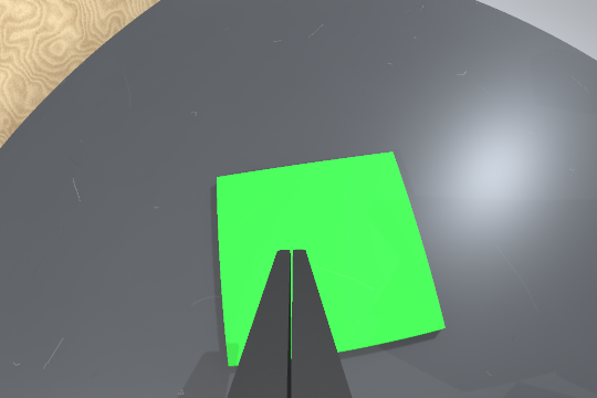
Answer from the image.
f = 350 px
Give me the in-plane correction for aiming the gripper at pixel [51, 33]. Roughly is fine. Left 20 centimetres and up 9 centimetres.
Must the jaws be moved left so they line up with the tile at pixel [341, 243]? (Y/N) N.
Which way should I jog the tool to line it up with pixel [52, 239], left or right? Left.
